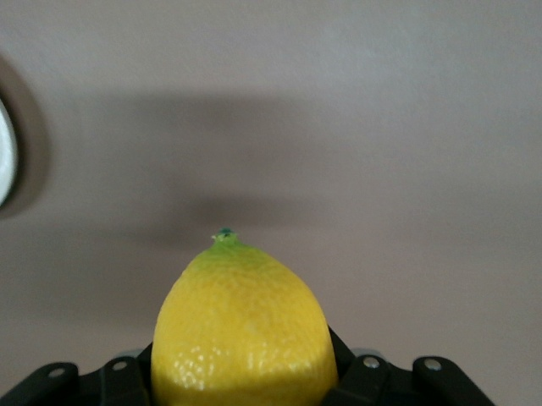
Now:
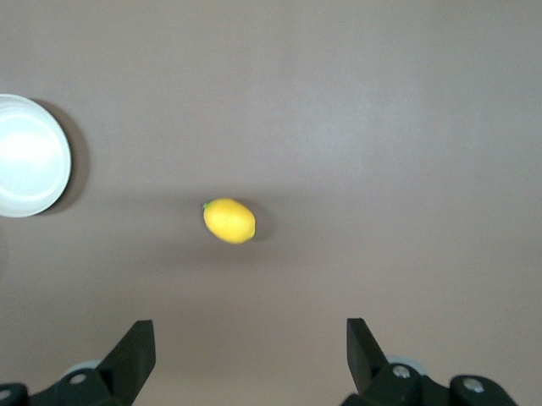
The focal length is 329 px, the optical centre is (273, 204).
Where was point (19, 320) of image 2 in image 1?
out of view
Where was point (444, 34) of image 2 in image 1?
out of view
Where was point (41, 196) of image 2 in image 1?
out of view
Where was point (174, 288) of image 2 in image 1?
hidden
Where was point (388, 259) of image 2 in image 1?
[517, 317]
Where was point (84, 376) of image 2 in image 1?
on the gripper
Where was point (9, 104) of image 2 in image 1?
out of view
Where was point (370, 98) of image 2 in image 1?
out of view
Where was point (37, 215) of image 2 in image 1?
out of view
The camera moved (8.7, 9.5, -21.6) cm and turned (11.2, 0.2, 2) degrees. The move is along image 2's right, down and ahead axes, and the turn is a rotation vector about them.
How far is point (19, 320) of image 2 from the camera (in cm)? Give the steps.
In image 1: out of view, so can't triangulate
Estimated depth ≈ 60.0 cm
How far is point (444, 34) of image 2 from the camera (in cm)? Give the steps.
In image 1: out of view, so can't triangulate
Estimated depth ≈ 49.8 cm
